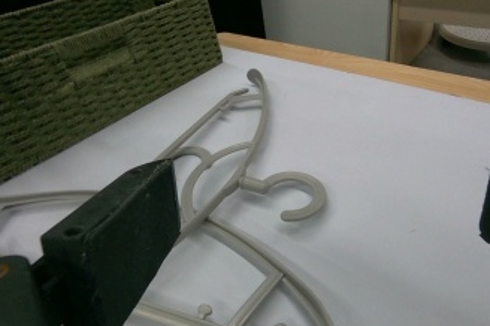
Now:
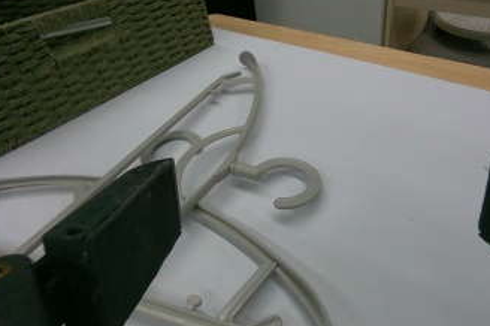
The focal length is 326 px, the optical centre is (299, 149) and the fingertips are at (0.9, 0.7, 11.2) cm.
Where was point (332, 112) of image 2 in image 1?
[337, 127]
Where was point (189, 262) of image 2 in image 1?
[200, 273]
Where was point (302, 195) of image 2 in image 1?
[308, 207]
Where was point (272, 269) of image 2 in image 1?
[279, 280]
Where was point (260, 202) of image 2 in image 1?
[267, 215]
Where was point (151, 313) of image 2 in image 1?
[165, 321]
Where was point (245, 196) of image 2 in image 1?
[253, 209]
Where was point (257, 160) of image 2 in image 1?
[265, 174]
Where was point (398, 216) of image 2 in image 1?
[401, 226]
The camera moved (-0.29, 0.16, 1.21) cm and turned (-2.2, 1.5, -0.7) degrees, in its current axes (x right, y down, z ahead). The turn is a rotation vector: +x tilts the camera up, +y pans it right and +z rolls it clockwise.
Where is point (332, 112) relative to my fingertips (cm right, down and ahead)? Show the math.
Same point in image 1: (337, 127)
Lens distortion: small
With the camera's turn undone = (337, 127) rotated by (2.2, -1.5, 0.7) degrees = (329, 115)
Disparity in x = 329 - 332 = -3 px, too small to triangulate
Depth: about 37.4 cm
Right of the camera = (x - centre x) * depth / focal length = (332 - 299) * 37.4 / 326 = 3.8 cm
Down from the camera = (y - centre y) * depth / focal length = (112 - 149) * 37.4 / 326 = -4.2 cm
Offset = (right, down, depth) - fingertips = (3.8, -4.2, 37.4) - (0.9, 0.7, 11.2) = (2.9, -4.9, 26.2) cm
Would the fingertips close on that exact spot? no
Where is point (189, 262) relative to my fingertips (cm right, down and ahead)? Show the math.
Same point in image 1: (200, 273)
Lens distortion: small
With the camera's turn undone = (200, 273) rotated by (2.2, -1.5, 0.7) degrees = (191, 259)
Disparity in y = 259 - 262 = -3 px, too small to triangulate
Depth: about 24.7 cm
Right of the camera = (x - centre x) * depth / focal length = (189 - 299) * 24.7 / 326 = -8.3 cm
Down from the camera = (y - centre y) * depth / focal length = (262 - 149) * 24.7 / 326 = 8.6 cm
Offset = (right, down, depth) - fingertips = (-8.3, 8.6, 24.7) - (0.9, 0.7, 11.2) = (-9.2, 7.9, 13.5) cm
Would the fingertips close on that exact spot? no
